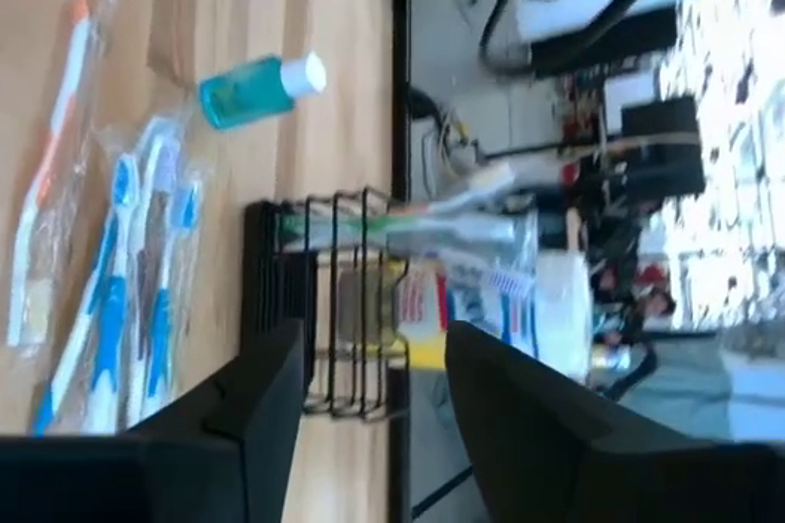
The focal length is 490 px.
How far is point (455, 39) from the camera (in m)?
3.902
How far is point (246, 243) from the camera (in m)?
0.360
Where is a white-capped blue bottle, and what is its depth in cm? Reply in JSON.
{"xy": [250, 93], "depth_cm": 31.4}
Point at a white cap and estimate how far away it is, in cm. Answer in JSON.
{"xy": [301, 70], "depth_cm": 29.8}
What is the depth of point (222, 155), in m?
0.349
